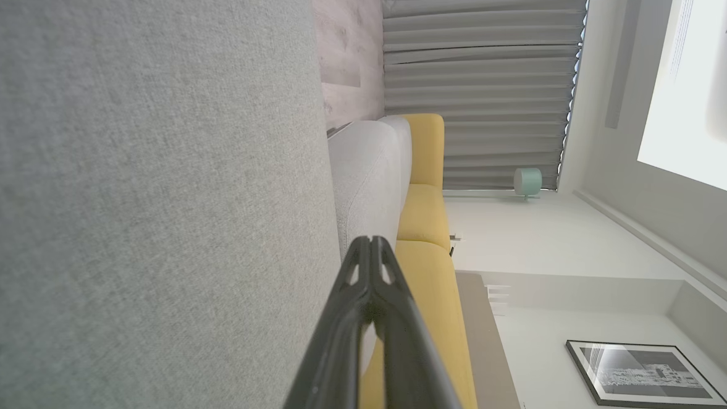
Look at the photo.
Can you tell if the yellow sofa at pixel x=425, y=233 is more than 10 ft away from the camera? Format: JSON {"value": false}
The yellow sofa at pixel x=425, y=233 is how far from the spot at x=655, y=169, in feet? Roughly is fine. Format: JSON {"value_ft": 7}
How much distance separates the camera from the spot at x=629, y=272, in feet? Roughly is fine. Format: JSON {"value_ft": 6}
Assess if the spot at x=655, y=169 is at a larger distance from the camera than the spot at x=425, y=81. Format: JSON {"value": false}
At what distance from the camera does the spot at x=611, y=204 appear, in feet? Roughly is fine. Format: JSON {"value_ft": 10}
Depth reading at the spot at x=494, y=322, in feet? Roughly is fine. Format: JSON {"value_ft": 5}
